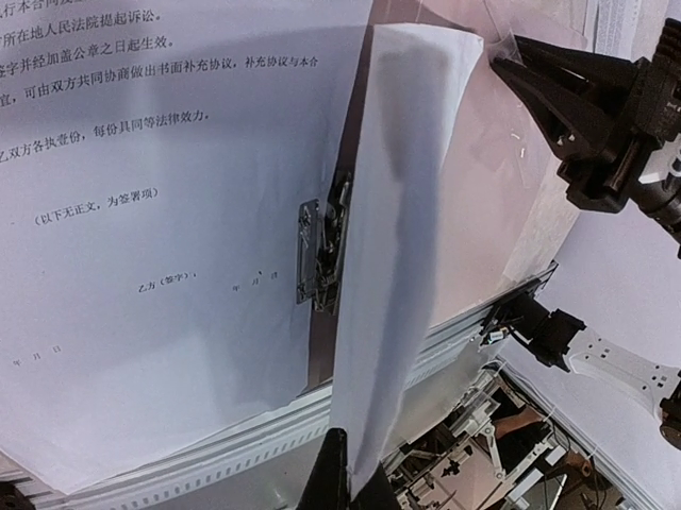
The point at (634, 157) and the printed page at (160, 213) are 229 millimeters apart.
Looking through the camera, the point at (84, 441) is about 169 millimeters away.
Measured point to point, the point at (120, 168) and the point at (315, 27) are 88 millimeters apart.
